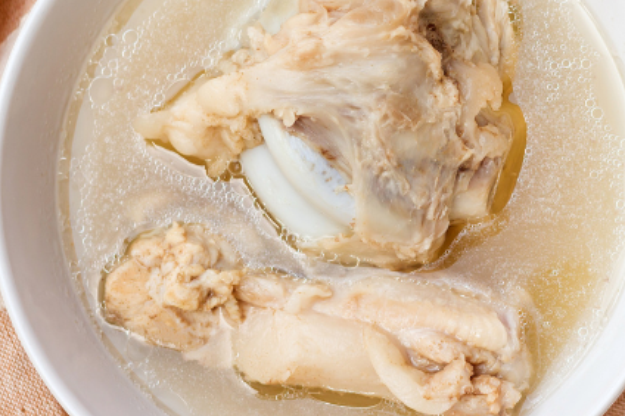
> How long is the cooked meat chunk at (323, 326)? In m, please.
0.103 meters
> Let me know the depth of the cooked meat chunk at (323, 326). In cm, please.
29.5 centimeters
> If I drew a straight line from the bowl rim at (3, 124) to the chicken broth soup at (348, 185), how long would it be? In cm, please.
8.0 centimeters
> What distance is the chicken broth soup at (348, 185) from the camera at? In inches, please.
11.3 inches
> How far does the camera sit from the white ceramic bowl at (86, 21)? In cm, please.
30.4 centimeters
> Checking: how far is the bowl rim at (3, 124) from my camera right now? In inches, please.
11.2 inches
